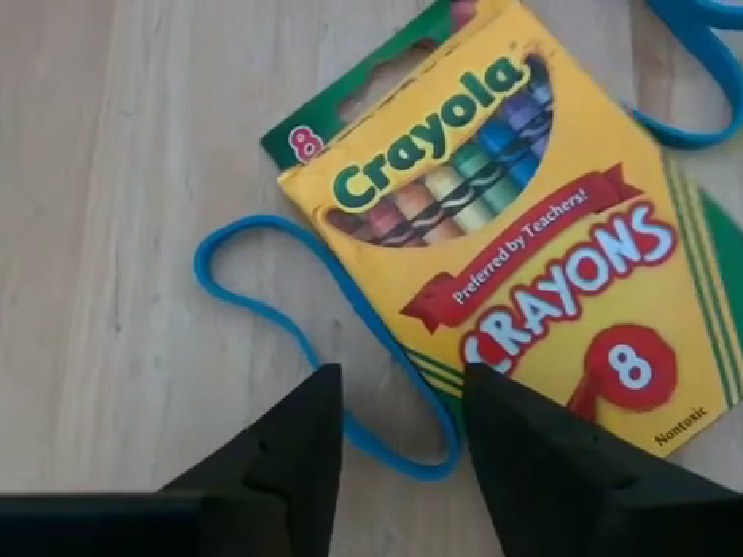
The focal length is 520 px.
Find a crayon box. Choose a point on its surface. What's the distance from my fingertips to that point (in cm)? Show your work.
Where the fingertips would meet: at (405, 382), depth ≈ 11.0 cm
Crayon box: at (546, 257), depth ≈ 10.5 cm
Ahead = object depth - fingertip depth = 10.5 - 11.0 = -0.5 cm
Right of the fingertips ≈ 2.9 cm
Down from the fingertips ≈ -2.6 cm
Total distance = sqrt(ahead^2 + right^2 + down^2) = sqrt((-0.5)^2 + 2.9^2 + (-2.6)^2) = 3.9 cm
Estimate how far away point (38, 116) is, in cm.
12.7
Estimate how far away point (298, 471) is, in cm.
6.3
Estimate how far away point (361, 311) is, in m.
0.114
